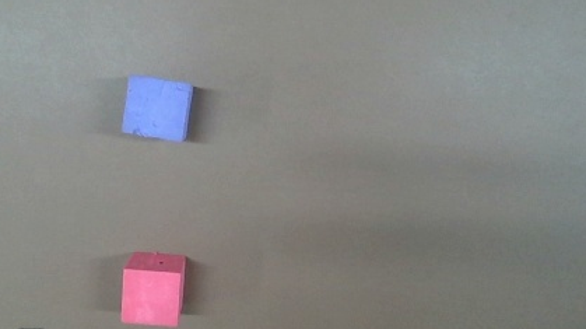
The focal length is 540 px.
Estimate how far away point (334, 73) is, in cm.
60.0
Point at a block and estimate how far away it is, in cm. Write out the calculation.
Position in the image: (157, 104)
Opposite edges: (126, 104), (188, 112)
Span in pixels = sqrt((188 - 126)^2 + (112 - 104)^2) = 63 px
Actual span: about 6.2 cm
Depth = focal length * actual span / span in pixels = 540 * 6.2 / 63 = 53.1 cm
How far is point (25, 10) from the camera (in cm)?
58.3
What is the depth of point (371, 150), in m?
0.611
